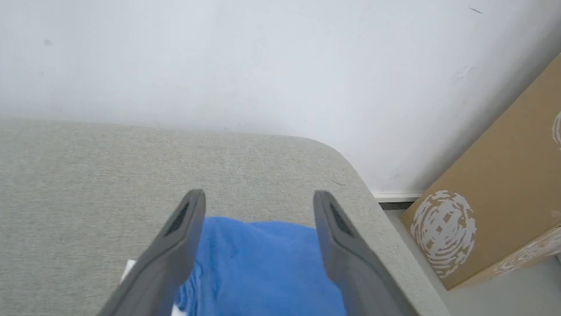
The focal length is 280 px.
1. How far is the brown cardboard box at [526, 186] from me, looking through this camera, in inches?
I'd say 23.8 in.
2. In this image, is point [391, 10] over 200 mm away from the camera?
yes
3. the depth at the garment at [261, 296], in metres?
Looks like 0.185 m.
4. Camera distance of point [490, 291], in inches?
Depth: 32.3 in.
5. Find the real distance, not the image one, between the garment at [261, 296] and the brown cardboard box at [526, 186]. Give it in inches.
roughly 26.3 in
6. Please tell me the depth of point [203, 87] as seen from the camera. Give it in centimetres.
I'd estimate 47.7 cm.
